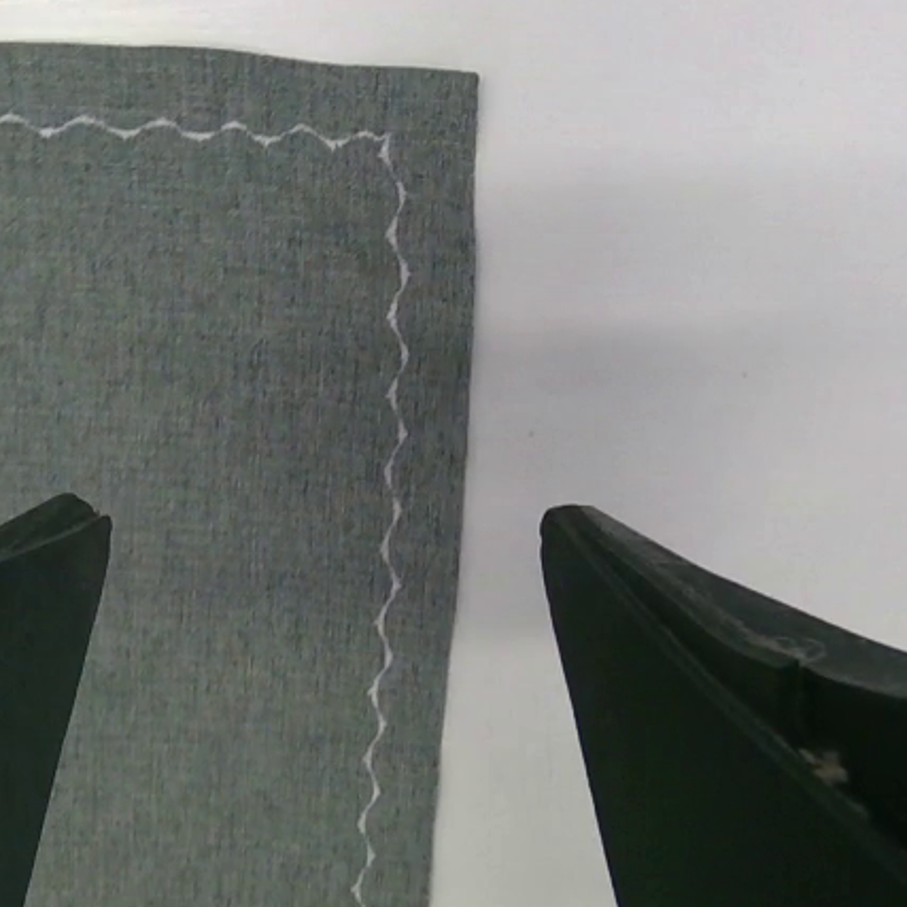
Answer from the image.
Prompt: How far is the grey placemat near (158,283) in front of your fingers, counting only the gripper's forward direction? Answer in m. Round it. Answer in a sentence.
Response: In the pointing direction, the distance still to close between the jaws and the grey placemat is 0.10 m.

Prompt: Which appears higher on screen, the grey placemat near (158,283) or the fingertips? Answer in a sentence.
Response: The grey placemat near (158,283) is higher in the image.

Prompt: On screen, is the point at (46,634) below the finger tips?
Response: Yes.

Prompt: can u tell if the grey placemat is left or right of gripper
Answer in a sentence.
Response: To line up with the grey placemat, the gripper must shift left.

